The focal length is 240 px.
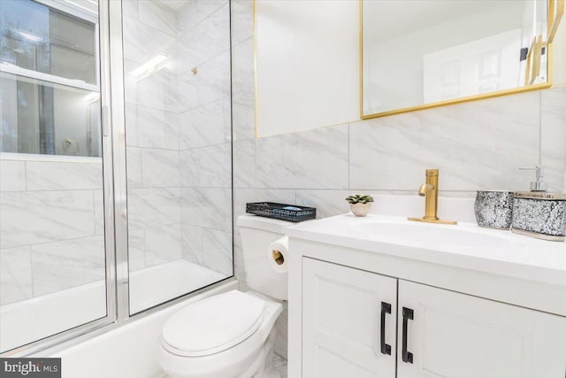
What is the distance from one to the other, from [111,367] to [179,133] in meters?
1.61

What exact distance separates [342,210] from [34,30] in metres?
2.15

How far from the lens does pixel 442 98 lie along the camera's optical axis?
2.92ft

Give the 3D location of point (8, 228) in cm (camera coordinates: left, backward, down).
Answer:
(162, -144, 24)

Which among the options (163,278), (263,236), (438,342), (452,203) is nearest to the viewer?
(438,342)

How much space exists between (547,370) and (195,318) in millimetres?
1014

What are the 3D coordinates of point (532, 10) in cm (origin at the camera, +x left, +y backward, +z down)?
(-78, -76, -56)

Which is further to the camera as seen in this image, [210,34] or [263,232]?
[210,34]

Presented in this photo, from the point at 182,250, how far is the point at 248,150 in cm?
113

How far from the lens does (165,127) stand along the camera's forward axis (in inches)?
80.2

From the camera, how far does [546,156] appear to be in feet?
2.43

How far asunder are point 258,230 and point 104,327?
0.83 meters

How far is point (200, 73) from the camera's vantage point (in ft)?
6.31

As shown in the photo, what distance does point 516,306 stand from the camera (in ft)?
1.46

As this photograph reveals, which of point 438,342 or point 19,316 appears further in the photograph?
point 19,316

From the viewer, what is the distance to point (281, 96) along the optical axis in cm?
137

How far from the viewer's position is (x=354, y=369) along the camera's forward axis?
0.63 meters

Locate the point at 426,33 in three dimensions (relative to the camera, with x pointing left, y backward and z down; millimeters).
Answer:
(-547, -928, -593)

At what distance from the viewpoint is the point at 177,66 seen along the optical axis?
6.71 ft

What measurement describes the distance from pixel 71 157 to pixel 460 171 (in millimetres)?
2172

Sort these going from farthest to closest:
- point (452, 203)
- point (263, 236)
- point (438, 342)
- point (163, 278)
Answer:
point (163, 278)
point (263, 236)
point (452, 203)
point (438, 342)

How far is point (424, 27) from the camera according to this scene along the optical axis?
93cm

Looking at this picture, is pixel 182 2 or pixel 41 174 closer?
pixel 41 174
